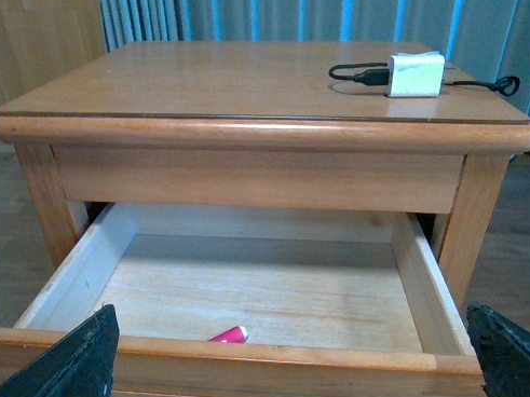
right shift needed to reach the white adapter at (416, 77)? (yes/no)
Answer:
yes
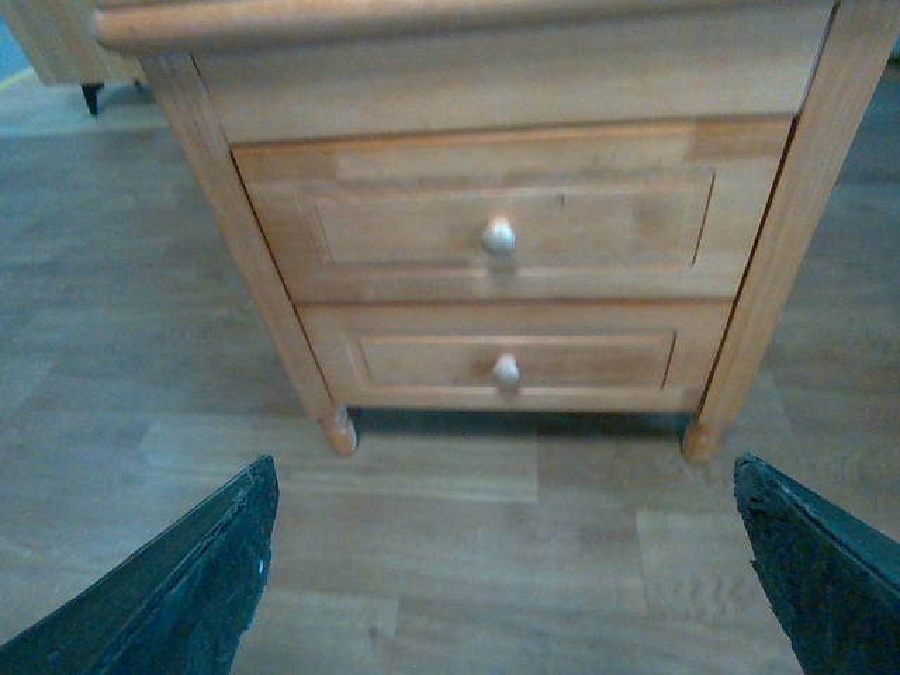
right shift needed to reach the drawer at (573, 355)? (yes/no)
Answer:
yes
